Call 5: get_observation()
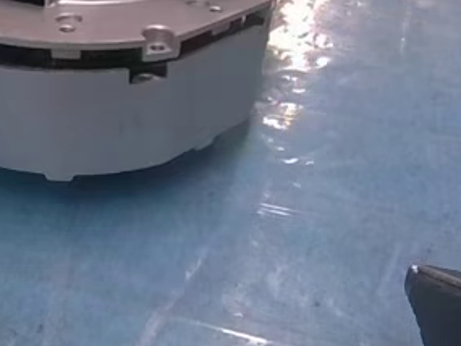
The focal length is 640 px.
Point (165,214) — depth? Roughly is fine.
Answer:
about 14 cm
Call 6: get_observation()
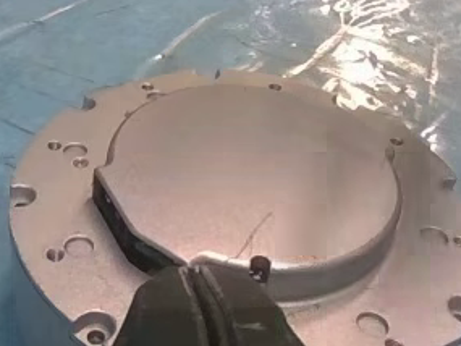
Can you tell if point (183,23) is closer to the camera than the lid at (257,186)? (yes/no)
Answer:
no
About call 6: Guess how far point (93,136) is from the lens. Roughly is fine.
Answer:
about 14 cm
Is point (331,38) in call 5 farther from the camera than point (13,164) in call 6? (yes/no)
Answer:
yes
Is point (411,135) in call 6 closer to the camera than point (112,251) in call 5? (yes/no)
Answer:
no
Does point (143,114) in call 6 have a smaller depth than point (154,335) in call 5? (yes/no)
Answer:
no
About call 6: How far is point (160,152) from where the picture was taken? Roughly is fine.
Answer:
about 13 cm
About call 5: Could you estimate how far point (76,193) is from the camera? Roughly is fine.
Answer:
about 15 cm
